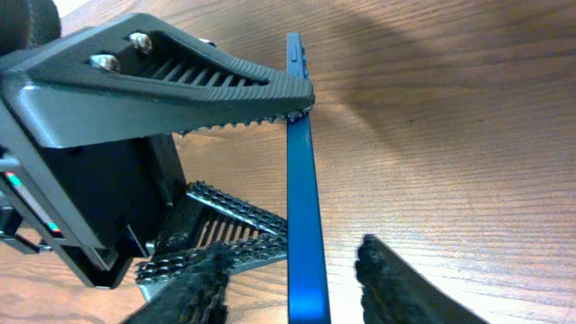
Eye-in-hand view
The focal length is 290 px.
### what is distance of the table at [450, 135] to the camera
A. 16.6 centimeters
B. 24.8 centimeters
B

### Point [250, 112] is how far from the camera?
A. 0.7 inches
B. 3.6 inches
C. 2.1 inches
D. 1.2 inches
B

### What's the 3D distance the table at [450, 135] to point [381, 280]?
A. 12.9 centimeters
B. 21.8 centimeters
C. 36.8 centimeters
B

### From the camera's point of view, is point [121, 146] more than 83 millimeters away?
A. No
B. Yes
B

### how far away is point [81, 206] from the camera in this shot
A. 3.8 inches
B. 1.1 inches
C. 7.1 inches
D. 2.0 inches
A

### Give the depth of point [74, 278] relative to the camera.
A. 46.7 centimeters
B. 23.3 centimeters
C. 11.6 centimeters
A

